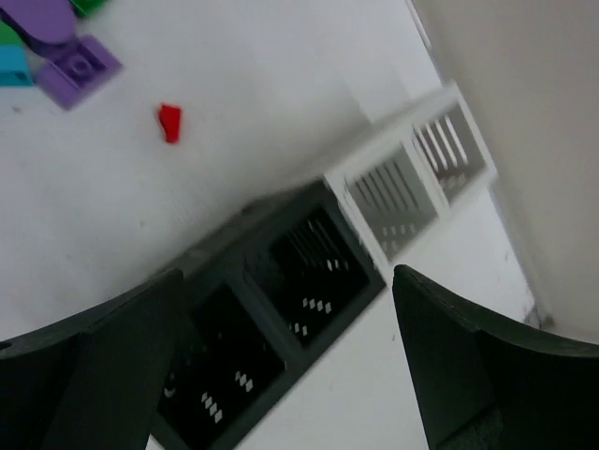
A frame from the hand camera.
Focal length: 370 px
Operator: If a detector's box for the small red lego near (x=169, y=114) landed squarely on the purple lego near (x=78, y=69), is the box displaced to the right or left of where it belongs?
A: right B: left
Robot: B: left
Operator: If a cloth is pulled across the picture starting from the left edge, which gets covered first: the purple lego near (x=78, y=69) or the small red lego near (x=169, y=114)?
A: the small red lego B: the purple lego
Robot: B: the purple lego
